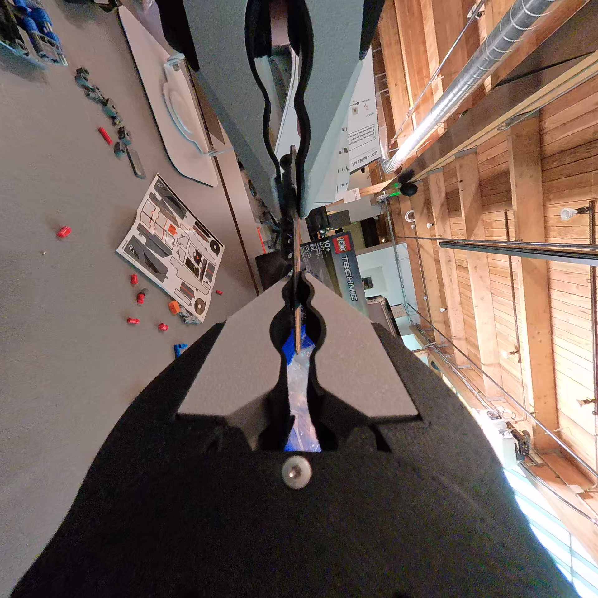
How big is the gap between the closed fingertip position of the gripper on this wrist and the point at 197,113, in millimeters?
570

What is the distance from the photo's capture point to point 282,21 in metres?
0.119

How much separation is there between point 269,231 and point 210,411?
164.21 inches

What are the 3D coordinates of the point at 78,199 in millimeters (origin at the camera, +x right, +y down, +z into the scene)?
(-201, -90, 229)

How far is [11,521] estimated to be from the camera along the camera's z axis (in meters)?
0.144

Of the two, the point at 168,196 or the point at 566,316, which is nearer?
the point at 168,196

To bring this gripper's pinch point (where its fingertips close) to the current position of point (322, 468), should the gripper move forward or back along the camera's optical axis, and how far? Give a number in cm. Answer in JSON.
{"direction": "back", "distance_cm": 10.2}

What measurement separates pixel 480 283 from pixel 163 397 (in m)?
5.496

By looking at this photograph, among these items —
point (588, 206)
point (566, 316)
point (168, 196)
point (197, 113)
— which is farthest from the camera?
point (566, 316)

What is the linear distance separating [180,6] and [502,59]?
347.5 centimetres

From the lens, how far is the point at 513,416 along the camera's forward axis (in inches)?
176.17

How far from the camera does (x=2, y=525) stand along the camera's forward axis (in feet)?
0.461

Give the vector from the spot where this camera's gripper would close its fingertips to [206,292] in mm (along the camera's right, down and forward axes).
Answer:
(-143, 5, 236)

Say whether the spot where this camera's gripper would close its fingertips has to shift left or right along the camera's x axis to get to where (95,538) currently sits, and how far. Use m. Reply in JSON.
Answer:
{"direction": "left", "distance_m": 0.034}

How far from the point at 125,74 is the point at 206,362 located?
1.484 ft

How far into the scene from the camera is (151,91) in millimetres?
374

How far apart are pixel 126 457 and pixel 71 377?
0.636 feet

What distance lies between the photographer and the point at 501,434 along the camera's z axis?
11.818ft

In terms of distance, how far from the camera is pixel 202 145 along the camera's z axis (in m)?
0.503

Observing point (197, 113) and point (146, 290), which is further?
point (197, 113)

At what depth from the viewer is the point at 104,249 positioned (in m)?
0.243

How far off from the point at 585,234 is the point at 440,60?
3209 millimetres

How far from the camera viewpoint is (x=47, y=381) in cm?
17.6

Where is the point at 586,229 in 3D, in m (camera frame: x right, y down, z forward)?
(2.922, -0.705, 2.552)

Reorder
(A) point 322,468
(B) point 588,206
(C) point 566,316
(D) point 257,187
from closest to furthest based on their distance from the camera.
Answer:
(A) point 322,468
(D) point 257,187
(B) point 588,206
(C) point 566,316

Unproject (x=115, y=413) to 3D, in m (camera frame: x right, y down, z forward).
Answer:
(-0.159, 0.099, 0.218)
